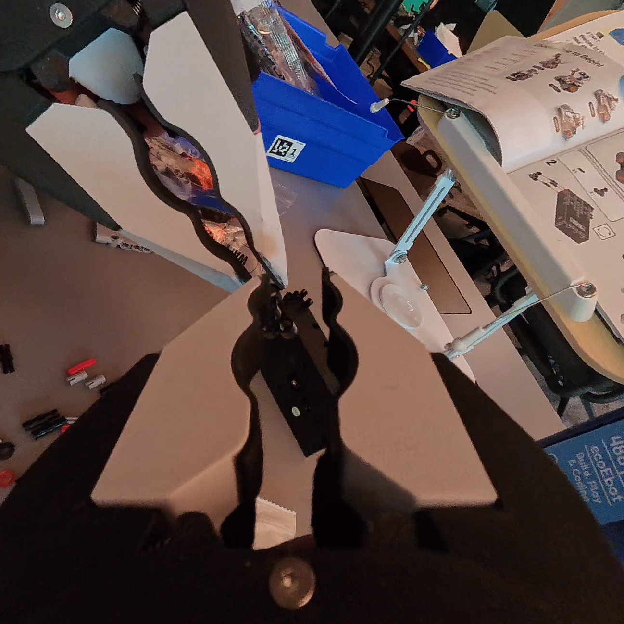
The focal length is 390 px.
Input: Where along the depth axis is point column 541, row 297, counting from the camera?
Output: ~11.8 inches
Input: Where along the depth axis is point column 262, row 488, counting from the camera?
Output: ~9.8 inches
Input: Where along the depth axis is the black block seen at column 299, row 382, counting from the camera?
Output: ~10.7 inches
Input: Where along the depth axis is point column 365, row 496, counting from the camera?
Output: ~2.8 inches
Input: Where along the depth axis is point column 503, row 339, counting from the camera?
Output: ~23.1 inches
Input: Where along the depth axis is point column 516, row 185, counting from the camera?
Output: ~12.6 inches
